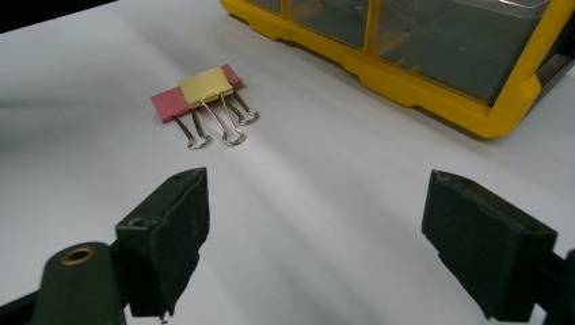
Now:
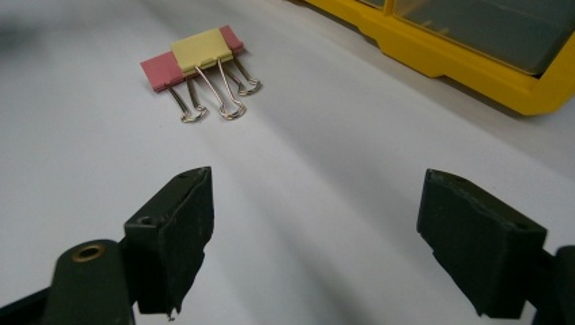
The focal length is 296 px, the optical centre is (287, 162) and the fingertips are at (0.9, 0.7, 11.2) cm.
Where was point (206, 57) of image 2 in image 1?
[210, 92]
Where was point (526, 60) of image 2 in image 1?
[481, 92]
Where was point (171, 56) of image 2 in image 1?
[178, 90]
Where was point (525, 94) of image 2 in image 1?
[482, 120]
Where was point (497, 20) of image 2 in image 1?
[456, 60]
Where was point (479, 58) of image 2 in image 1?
[444, 91]
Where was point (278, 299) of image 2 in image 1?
[278, 300]
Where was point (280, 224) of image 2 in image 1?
[277, 231]
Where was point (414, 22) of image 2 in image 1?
[389, 61]
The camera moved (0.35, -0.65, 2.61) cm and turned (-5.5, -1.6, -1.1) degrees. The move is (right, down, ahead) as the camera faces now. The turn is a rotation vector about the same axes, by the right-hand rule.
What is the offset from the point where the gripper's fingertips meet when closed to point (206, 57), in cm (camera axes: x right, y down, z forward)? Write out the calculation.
Same point in image 1: (210, 92)
Lens distortion: small
With the camera's turn undone = (210, 92) rotated by (5.5, 1.6, 1.1) degrees = (218, 60)
Parallax in x = 218 - 206 = 12 px
Pixels from centre = 218 - 287 = -69 px
Depth = (focal length * move right - pixels from centre * move ahead) / parallax = (296 * 0.35 - (-69) * 2.61) / 12 = (103.6 - (-180.09)) / 12 = 283.69 / 12 = 23.6 cm
Right of the camera = (x - centre x) * depth / focal length = (206 - 287) * 23.6 / 296 = -6.5 cm
Down from the camera = (y - centre y) * depth / focal length = (57 - 162) * 23.6 / 296 = -8.4 cm
From the fingertips = (right, down, depth) - fingertips = (-6.5, -8.4, 23.6) - (0.9, 0.7, 11.2) = (-7.4, -9.1, 12.4) cm
Between the fingers? no
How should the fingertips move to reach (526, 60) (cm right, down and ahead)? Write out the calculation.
Same point in image 1: (481, 92)
Lens distortion: small
With the camera's turn undone = (481, 92) rotated by (5.5, 1.6, 1.1) degrees = (500, 64)
Parallax in x = 500 - 526 = -26 px
Pixels from centre = 500 - 287 = 213 px
Depth = (focal length * move right - pixels from centre * move ahead) / parallax = (296 * 0.35 - 213 * 2.61) / (-26) = (103.6 - 555.93) / (-26) = -452.33 / (-26) = 17.4 cm
Right of the camera ≈ 14.2 cm
Down from the camera ≈ -6.1 cm
From the fingertips = (right, down, depth) - fingertips = (14.2, -6.1, 17.4) - (0.9, 0.7, 11.2) = (13.3, -6.8, 6.2) cm
Between the fingers? no
